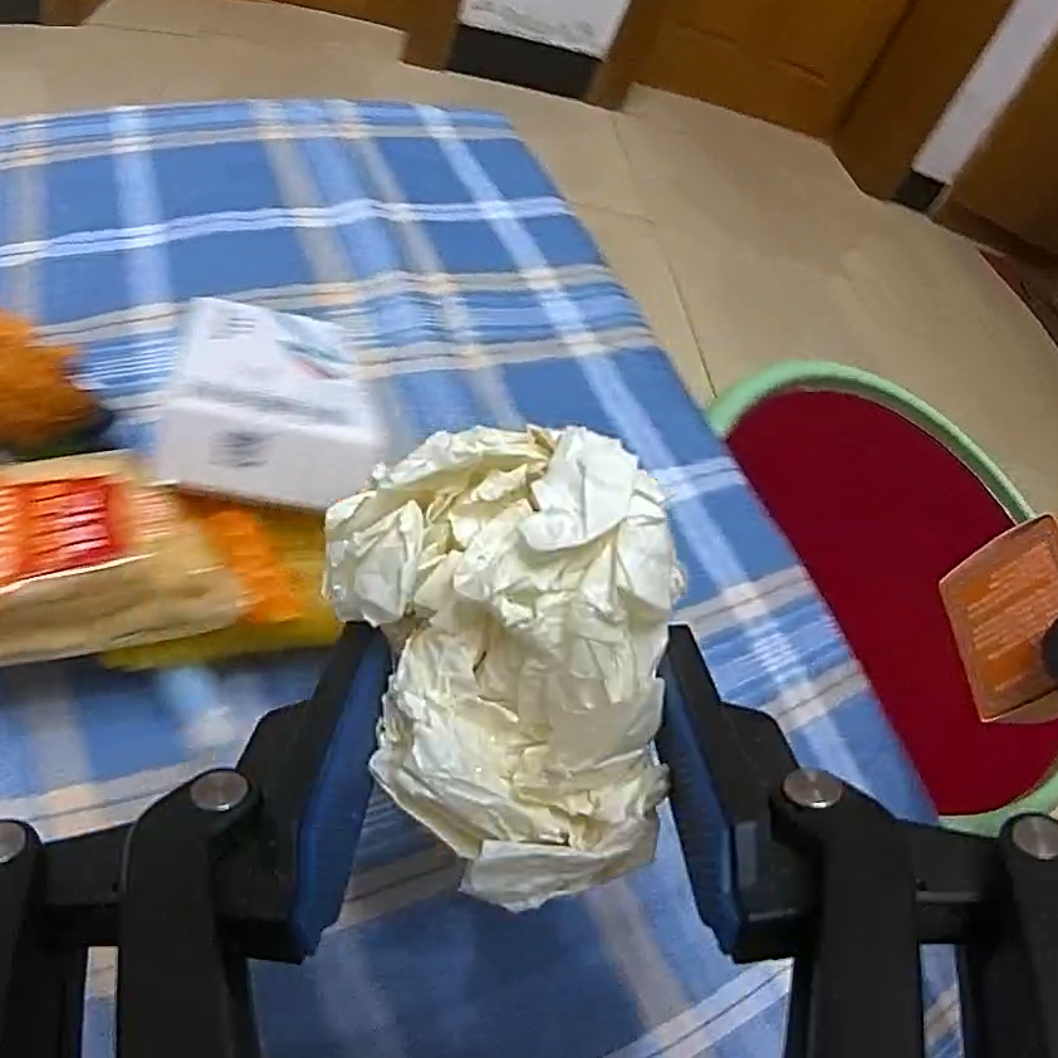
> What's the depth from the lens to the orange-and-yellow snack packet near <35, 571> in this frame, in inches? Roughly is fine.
5in.
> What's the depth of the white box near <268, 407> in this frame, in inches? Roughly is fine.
6in.
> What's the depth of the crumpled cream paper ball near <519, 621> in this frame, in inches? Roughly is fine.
4in.
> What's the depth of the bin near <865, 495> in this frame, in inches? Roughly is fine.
15in.
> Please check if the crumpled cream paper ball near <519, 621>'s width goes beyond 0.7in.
yep
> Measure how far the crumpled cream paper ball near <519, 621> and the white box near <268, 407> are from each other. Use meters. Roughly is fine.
I get 0.09m.
